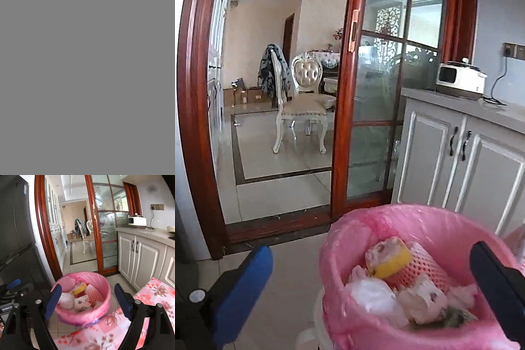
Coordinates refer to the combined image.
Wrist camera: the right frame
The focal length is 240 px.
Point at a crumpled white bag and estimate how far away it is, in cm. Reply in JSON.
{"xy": [374, 296], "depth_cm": 24.0}
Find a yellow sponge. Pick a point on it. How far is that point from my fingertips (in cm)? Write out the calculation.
Where the fingertips would meet: pixel (371, 240), depth ≈ 13.1 cm
Yellow sponge: pixel (386, 260), depth ≈ 32.0 cm
Forward = object depth - fingertip depth = 32.0 - 13.1 = 18.9 cm
Right of the fingertips ≈ 2.1 cm
Down from the fingertips ≈ 8.0 cm
Distance = √(forward² + right² + down²) = √(18.9² + 2.1² + 8.0²) = 20.6 cm
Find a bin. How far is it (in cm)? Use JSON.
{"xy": [423, 346], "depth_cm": 16.7}
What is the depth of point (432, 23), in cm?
123.1
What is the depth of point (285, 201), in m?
1.536
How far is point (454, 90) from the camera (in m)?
1.098
